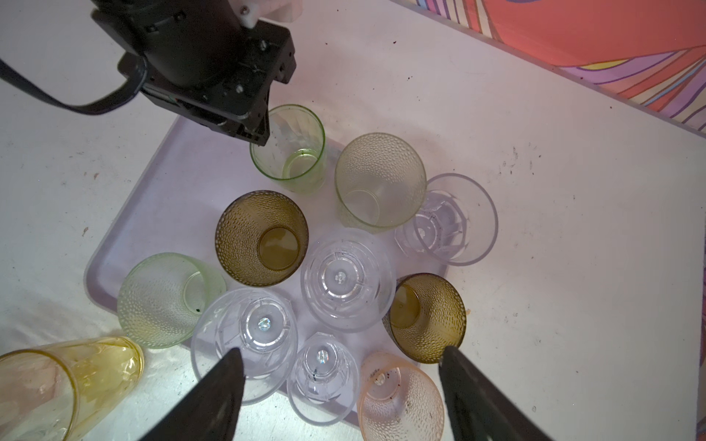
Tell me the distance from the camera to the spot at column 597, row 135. 15.2 inches
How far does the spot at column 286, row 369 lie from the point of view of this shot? 8.2 inches
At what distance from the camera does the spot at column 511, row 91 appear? 15.2 inches
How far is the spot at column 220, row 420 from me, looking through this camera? 3.0 inches
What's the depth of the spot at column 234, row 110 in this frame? 5.9 inches
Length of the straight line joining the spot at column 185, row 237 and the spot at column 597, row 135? 24.2 inches
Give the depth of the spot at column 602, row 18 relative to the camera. 13.9 inches
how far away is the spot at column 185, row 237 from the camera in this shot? 11.7 inches
